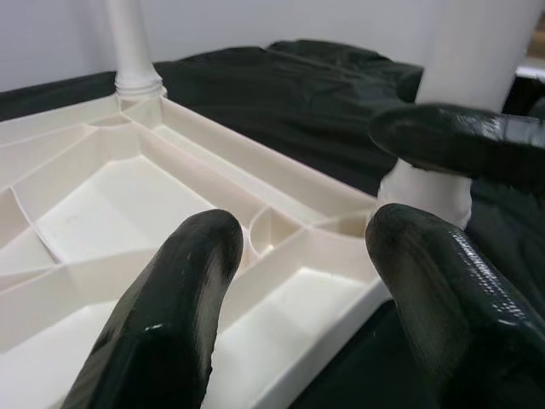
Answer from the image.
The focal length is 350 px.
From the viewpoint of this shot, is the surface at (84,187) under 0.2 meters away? no
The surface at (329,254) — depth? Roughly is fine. approx. 0.19 meters
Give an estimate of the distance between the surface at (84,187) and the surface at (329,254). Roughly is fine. approx. 0.19 meters
